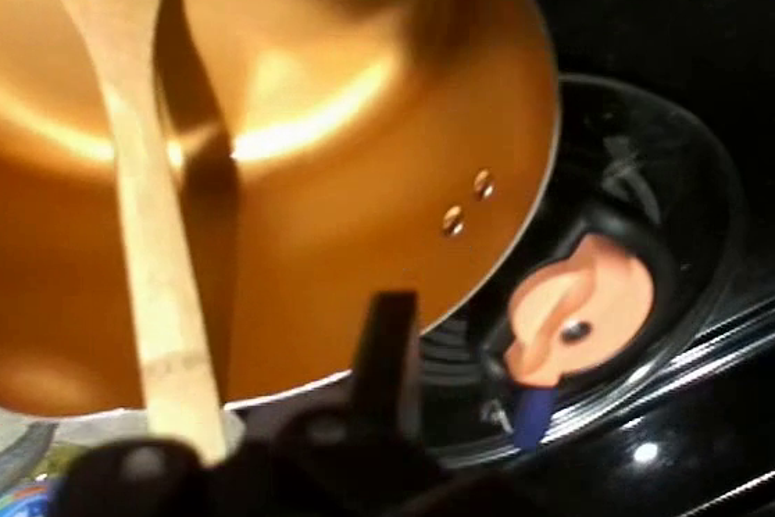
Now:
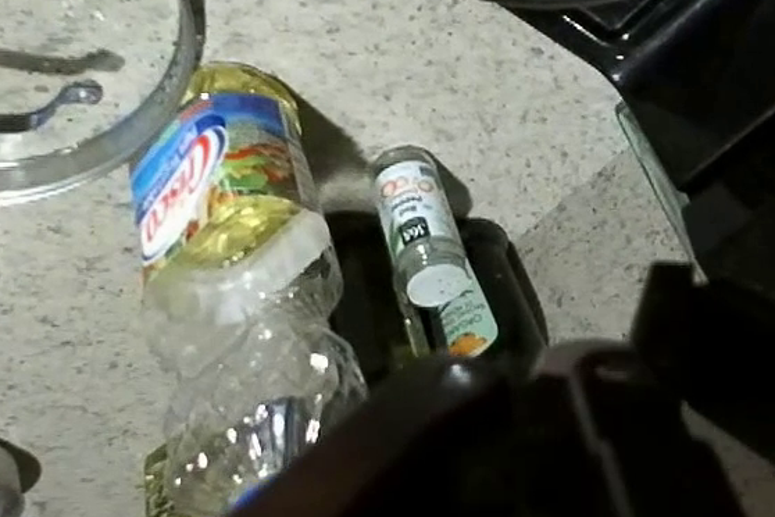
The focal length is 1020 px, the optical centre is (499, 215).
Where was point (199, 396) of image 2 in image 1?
out of view
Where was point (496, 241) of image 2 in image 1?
out of view
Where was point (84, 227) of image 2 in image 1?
out of view
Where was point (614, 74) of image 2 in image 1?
hidden
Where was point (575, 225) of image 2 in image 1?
out of view
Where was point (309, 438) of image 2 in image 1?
on the gripper
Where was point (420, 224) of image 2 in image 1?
out of view
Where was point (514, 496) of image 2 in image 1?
on the gripper
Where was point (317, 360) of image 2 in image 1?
out of view
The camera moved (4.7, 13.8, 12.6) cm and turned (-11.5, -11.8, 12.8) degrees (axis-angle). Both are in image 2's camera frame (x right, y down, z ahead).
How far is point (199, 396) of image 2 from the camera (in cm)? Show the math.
In image 1: out of view, so can't triangulate
Depth ≈ 50.1 cm
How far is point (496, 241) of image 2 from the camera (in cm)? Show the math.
In image 1: out of view, so can't triangulate
Depth ≈ 75.8 cm
